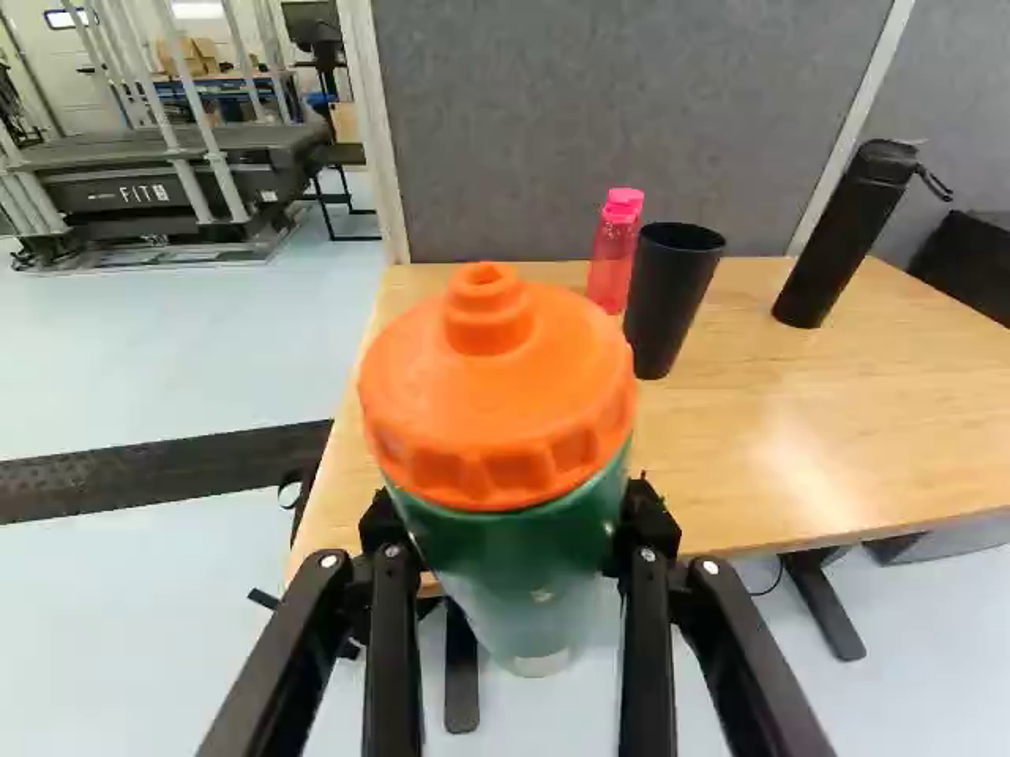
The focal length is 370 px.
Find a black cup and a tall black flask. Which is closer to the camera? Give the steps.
Black cup: at (679, 256), depth ≈ 36.5 cm
Tall black flask: at (871, 188), depth ≈ 45.7 cm
Compare the depths: 36.5 < 45.7
Answer: black cup
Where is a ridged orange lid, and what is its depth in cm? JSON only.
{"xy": [496, 390], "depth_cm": 7.6}
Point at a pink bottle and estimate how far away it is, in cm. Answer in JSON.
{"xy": [616, 240], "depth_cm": 51.7}
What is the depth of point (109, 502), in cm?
107.6
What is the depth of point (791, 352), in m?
0.533
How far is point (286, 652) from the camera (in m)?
0.091
